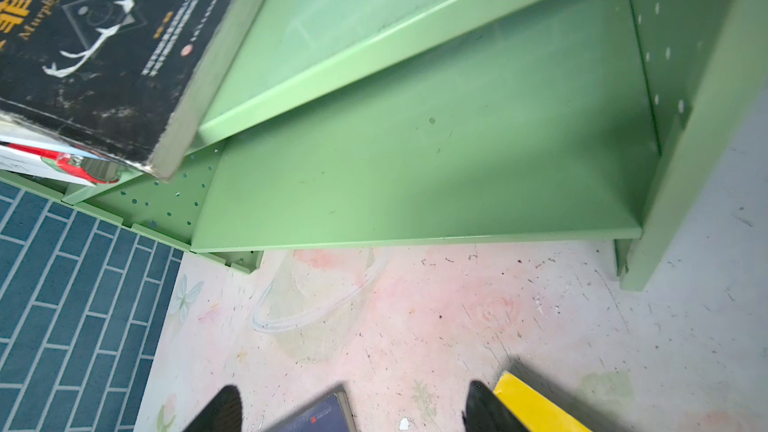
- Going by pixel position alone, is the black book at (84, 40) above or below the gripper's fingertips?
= above
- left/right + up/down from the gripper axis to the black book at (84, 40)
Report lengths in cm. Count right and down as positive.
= [-13.3, -9.7]
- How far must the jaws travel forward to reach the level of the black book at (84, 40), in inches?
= 4.7
